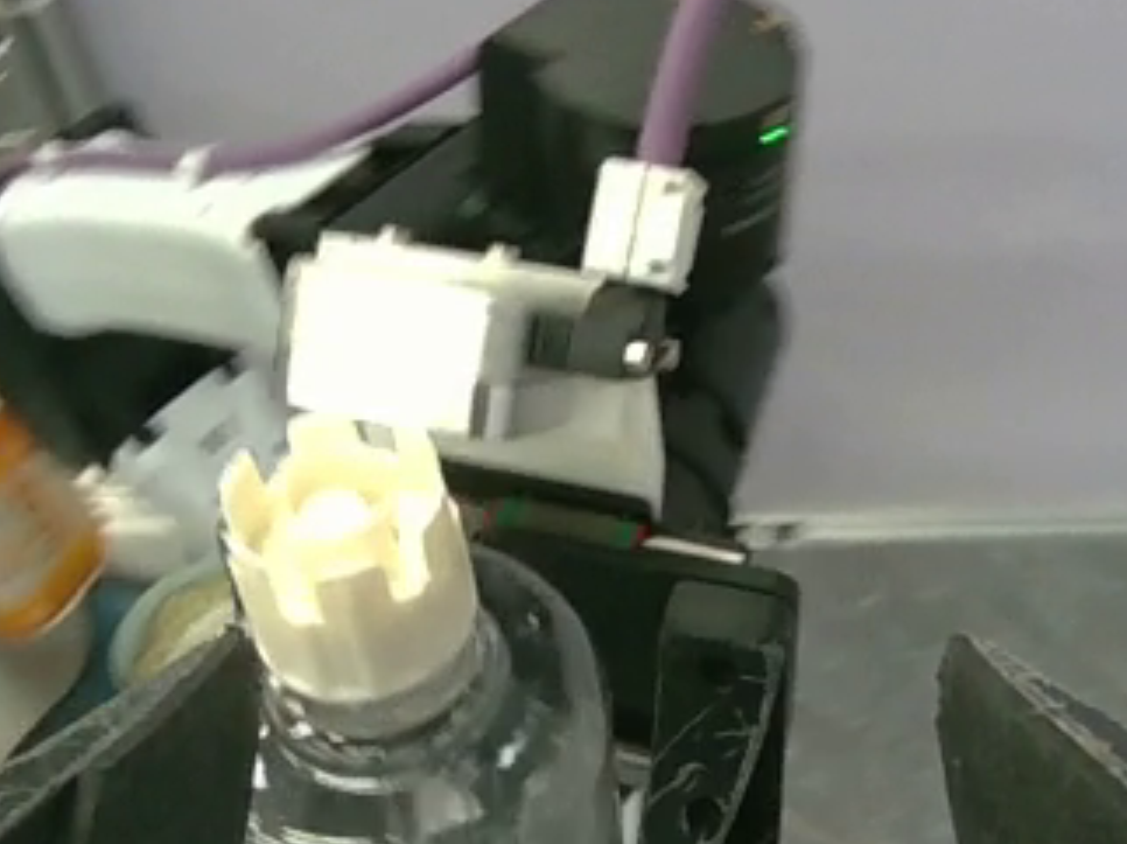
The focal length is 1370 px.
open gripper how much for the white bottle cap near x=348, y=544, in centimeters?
3
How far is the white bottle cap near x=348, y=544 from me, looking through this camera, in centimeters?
17
